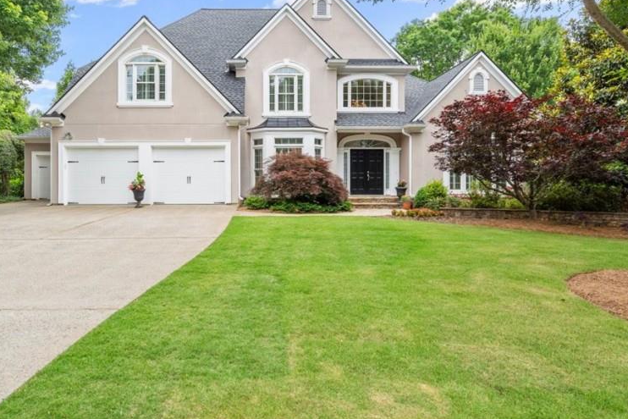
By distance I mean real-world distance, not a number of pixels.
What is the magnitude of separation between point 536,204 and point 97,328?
12703 millimetres

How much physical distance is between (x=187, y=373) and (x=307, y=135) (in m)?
13.3

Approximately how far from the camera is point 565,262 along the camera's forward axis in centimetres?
676

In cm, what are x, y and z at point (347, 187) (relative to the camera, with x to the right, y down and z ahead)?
(153, -104, 1760)

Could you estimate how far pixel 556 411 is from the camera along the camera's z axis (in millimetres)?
2617

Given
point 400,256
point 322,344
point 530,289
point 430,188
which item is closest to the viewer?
point 322,344

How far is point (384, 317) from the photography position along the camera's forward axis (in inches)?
164

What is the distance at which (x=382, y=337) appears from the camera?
3685mm

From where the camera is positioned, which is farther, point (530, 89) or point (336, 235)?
point (530, 89)

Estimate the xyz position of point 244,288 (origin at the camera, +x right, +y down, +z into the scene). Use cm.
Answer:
(-90, 100, 502)

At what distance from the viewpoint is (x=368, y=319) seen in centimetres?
409

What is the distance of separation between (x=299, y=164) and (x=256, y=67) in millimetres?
5548

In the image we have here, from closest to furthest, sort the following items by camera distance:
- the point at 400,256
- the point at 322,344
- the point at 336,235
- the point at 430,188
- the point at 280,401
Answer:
the point at 280,401 → the point at 322,344 → the point at 400,256 → the point at 336,235 → the point at 430,188

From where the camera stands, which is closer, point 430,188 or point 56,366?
point 56,366

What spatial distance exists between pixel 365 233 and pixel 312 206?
4.69 m

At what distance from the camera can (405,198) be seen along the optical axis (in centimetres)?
1506

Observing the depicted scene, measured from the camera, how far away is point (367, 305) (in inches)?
177

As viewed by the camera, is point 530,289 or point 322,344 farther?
point 530,289

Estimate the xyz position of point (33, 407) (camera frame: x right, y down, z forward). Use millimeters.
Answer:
(-1855, 1303, 2611)

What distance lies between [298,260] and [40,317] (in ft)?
11.5

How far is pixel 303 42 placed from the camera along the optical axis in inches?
636

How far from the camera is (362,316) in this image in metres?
4.17

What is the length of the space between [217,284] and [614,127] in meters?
11.4
